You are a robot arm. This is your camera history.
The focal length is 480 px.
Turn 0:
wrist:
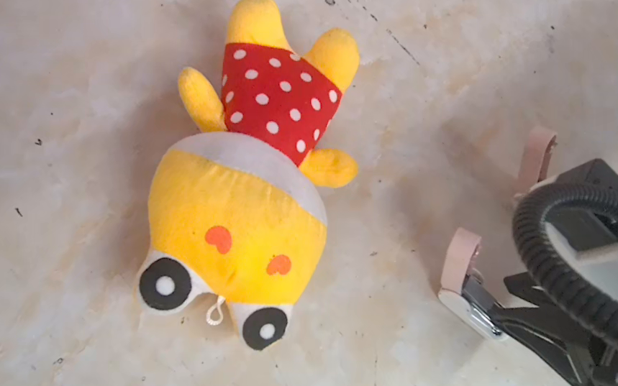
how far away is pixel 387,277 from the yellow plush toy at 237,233 14.9 centimeters.
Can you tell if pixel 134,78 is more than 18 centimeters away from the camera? Yes.
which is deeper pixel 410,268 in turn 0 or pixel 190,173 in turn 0 Pixel 410,268 in turn 0.
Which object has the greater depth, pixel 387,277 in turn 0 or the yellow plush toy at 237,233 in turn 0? Pixel 387,277 in turn 0.
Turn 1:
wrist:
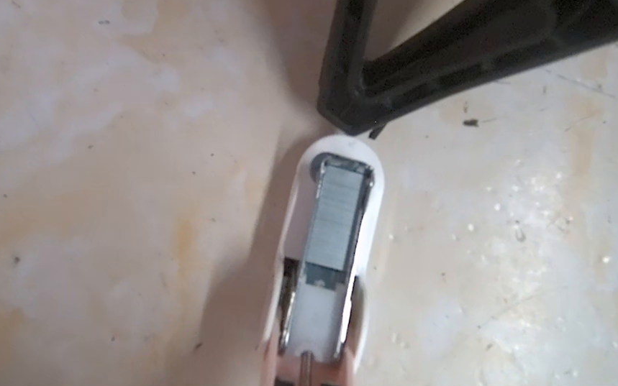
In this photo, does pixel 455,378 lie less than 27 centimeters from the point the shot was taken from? Yes.
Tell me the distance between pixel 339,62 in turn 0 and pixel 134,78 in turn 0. 15.6 centimeters.
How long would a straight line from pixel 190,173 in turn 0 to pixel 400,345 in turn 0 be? 19.8 centimeters.
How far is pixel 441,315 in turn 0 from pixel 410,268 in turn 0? 4.1 centimeters.
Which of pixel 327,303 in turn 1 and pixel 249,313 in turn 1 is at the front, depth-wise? Pixel 327,303 in turn 1.
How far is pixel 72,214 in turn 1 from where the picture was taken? 14.6 centimeters.
